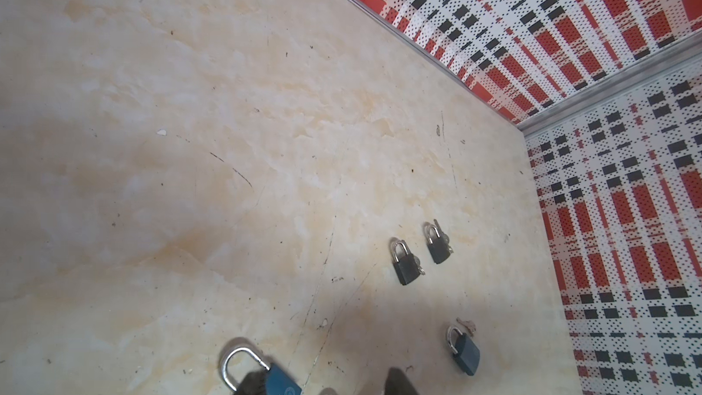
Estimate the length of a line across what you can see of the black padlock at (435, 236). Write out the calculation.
Actual size ≈ 5.2 cm
Opposite edges: (430, 224), (445, 259)
Apparent size = √((445 − 430)² + (259 − 224)²) = 38 px
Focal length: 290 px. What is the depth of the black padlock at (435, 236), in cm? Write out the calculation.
Depth = focal length × actual size / apparent size = 290 × 5.2 / 38 = 39.7 cm
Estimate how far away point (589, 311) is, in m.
0.645
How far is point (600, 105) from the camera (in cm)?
69.0
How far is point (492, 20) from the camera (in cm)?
56.3
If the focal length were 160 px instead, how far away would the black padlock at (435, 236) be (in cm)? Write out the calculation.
Depth = focal length × actual size / apparent size = 160 × 5.2 / 38 = 21.9 cm
